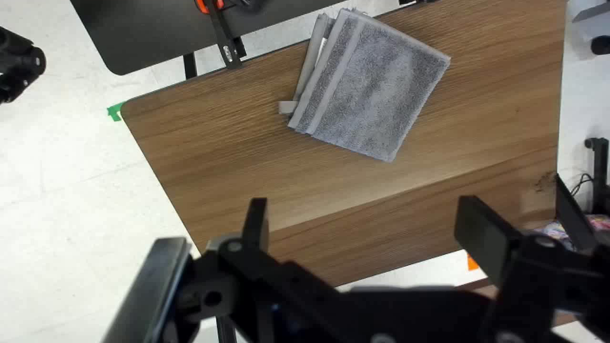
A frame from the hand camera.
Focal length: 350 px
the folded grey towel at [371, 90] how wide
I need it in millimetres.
about 168 millimetres
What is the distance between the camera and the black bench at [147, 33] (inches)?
about 18.0 inches
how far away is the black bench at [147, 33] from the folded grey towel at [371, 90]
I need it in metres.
about 0.308 metres
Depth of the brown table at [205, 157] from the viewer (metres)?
about 0.533 metres
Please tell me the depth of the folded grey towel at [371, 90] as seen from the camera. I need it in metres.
about 0.491 metres
